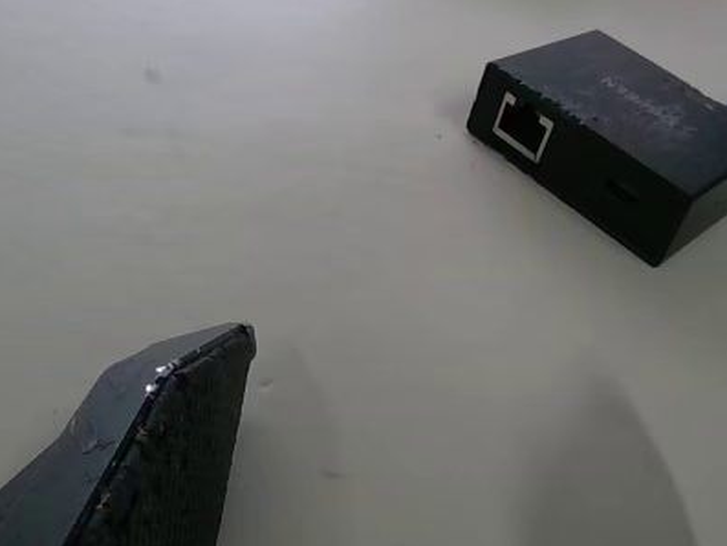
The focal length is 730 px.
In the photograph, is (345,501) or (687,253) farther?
(687,253)

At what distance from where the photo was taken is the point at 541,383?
115 millimetres

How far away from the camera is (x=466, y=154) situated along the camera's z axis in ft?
0.514

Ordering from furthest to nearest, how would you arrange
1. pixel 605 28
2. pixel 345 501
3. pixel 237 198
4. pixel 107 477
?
pixel 605 28
pixel 237 198
pixel 345 501
pixel 107 477

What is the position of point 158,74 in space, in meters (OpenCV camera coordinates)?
(-0.042, -0.041, 0.155)

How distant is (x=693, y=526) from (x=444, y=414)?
4.0 centimetres

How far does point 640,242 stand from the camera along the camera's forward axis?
141mm

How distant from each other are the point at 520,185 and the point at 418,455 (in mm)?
72

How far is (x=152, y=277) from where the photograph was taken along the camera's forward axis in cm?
11.7

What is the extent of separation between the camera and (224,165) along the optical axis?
13.8 centimetres

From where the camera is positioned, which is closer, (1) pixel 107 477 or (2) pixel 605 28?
(1) pixel 107 477

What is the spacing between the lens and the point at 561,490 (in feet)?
0.335

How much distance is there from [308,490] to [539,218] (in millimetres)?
77

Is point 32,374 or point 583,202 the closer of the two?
point 32,374

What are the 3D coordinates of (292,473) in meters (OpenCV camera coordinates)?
(-0.009, 0.027, 0.097)

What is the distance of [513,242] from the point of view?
0.459 ft

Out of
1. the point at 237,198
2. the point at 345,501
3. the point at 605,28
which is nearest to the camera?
the point at 345,501

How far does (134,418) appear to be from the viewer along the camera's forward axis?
2.82 inches

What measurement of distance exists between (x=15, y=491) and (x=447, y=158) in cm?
11.0

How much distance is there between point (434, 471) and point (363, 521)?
0.013m

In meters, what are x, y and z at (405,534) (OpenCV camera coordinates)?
(0.006, 0.035, 0.094)

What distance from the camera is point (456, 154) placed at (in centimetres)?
15.6

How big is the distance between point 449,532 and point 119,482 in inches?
1.88
